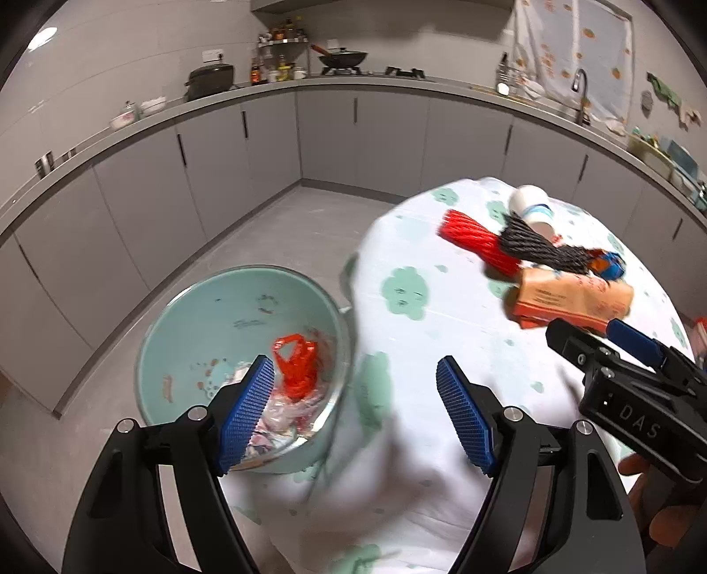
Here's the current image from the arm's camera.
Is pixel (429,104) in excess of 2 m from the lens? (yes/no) no
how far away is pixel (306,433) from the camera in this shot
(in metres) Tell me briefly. The camera is separated from pixel (306,433) by 0.171 m.
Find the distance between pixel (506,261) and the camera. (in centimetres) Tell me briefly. Relative to the camera, pixel (506,261) sits at a depth of 27.6 cm.
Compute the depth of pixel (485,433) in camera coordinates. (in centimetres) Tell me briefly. The z-distance from the camera to pixel (485,433) is 6.5 cm.
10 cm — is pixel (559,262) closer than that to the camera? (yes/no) no
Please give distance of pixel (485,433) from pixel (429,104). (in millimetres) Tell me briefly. The real-world distance between pixel (485,433) and pixel (429,104) is approximately 1455 mm.
